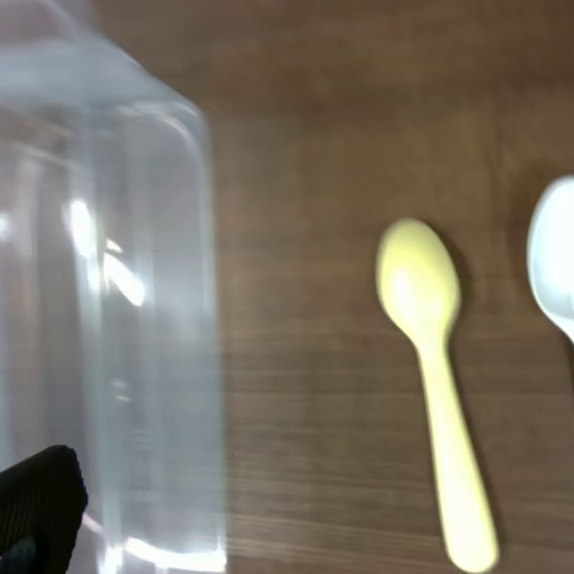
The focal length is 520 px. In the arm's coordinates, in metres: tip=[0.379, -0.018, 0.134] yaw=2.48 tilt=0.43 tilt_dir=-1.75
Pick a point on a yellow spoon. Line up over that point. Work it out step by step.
Yellow spoon: at (420, 292)
Going straight down, the gripper lands at: (400, 347)
Error right in the picture: about 0.009 m
Error up in the picture: about 0.026 m
Picture right, in the arm's axes = (cos(yaw), sin(yaw)) = (cos(2.48), sin(2.48)) = (-0.789, 0.614)
Picture up, in the arm's axes = (-sin(yaw), cos(yaw)) = (-0.614, -0.789)
Move = error right * picture right + error up * picture up = 0.009 * (-0.789, 0.614) + 0.026 * (-0.614, -0.789) = (-0.023, -0.015) m
Goal = tip + move = (0.379, -0.018) + (-0.023, -0.015) = (0.356, -0.033) m
Distance to move = sqrt((-0.023)^2 + (-0.015)^2) = 0.027 m
Already lined up (within 0.02 m)? 0.027 >= 0.02, so no
